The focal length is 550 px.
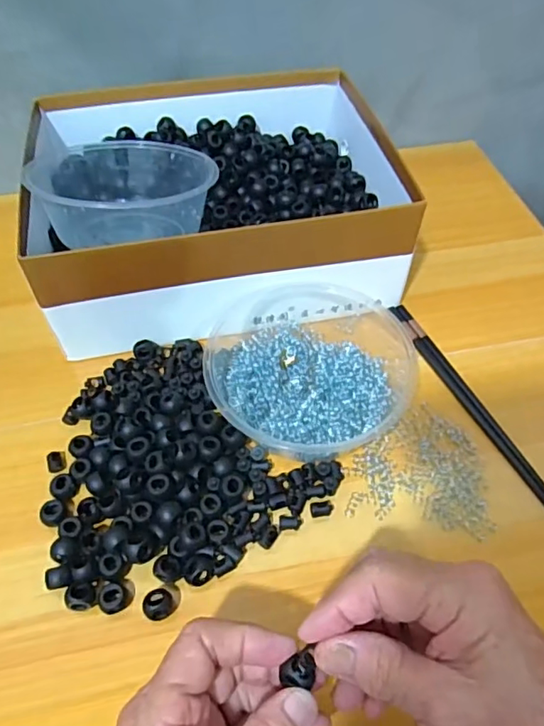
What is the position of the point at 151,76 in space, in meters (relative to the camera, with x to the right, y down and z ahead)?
(-0.115, -0.275, 0.523)

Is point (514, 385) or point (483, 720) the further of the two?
point (514, 385)

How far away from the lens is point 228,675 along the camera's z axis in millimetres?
270

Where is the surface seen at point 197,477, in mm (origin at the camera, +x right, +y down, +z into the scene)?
(-50, 77, 365)

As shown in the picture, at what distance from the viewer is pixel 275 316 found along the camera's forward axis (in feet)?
1.494

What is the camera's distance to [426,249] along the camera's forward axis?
0.535 metres

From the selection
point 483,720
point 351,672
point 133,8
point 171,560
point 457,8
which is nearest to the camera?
point 483,720

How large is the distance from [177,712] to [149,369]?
25.2 centimetres

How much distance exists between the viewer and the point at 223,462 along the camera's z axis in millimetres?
378

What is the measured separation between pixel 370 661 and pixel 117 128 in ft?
1.599

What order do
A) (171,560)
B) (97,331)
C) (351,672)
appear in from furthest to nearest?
(97,331), (171,560), (351,672)

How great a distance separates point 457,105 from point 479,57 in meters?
0.050

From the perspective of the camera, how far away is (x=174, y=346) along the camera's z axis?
44.8 centimetres

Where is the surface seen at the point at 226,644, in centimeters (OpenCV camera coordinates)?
(-2.2, 13.4, 26.0)

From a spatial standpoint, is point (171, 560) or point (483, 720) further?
point (171, 560)

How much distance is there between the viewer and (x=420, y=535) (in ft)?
1.176

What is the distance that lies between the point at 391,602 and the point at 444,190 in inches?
18.33

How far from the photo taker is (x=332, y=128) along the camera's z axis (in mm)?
556

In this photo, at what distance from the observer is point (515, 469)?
385 mm

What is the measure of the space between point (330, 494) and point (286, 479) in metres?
0.032

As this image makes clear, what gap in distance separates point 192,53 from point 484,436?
17.03 inches

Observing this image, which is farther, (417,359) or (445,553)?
(417,359)

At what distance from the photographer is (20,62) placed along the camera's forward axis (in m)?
0.499
